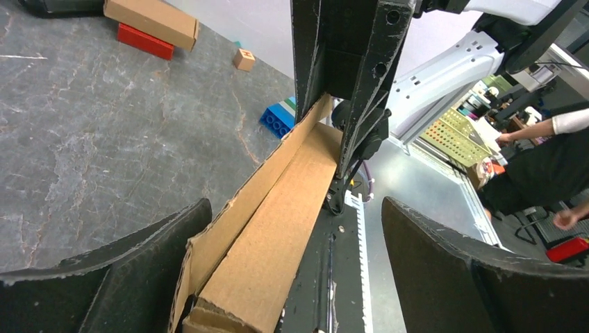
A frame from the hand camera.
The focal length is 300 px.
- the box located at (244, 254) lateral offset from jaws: left: 0.021m
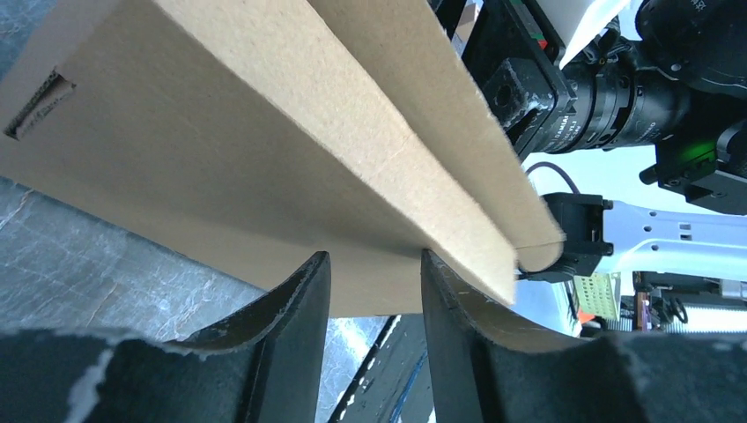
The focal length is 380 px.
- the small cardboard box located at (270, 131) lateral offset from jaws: left: 0.026m
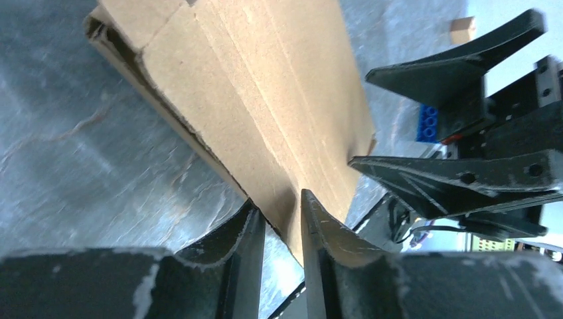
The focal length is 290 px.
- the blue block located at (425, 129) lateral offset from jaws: right: 0.213m
